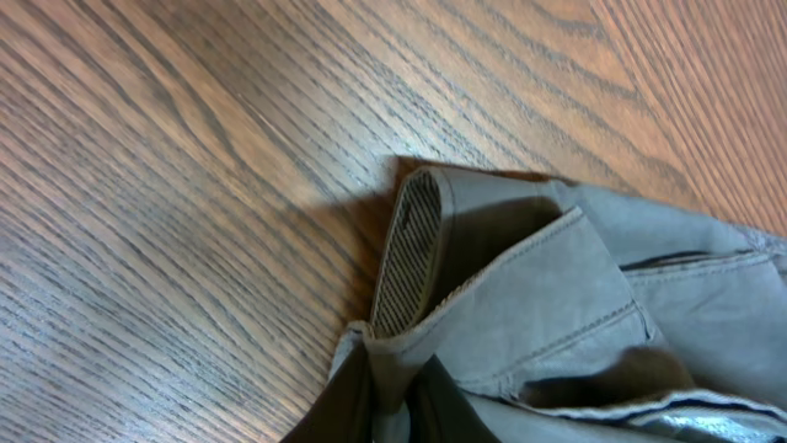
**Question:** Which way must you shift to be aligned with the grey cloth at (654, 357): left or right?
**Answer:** right

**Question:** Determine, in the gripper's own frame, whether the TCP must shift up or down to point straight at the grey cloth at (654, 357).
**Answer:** down

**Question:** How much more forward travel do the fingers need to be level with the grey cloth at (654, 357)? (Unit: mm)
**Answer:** 76

